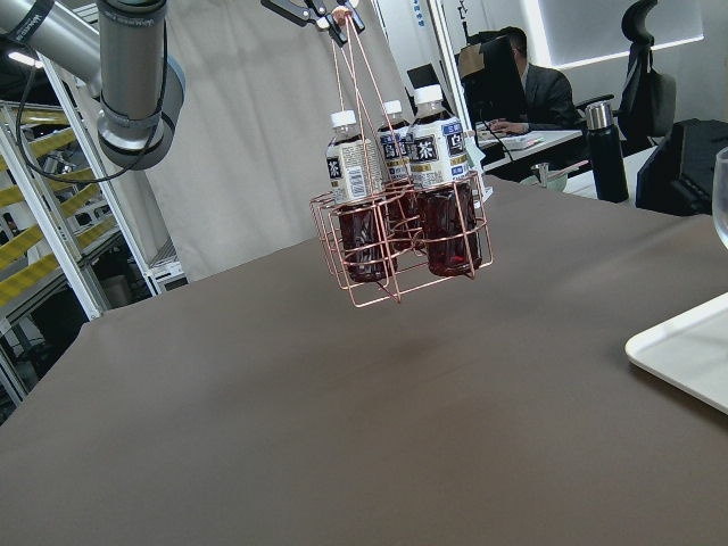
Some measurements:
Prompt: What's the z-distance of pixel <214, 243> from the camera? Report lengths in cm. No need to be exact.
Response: 204 cm

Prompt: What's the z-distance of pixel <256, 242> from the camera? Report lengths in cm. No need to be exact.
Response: 207 cm

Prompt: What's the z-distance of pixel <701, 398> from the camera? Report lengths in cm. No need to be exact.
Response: 46 cm

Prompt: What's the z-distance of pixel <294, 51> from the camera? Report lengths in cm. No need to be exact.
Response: 195 cm

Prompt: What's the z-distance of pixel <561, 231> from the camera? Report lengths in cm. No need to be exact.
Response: 95 cm

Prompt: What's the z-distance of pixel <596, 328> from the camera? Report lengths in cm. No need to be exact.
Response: 62 cm

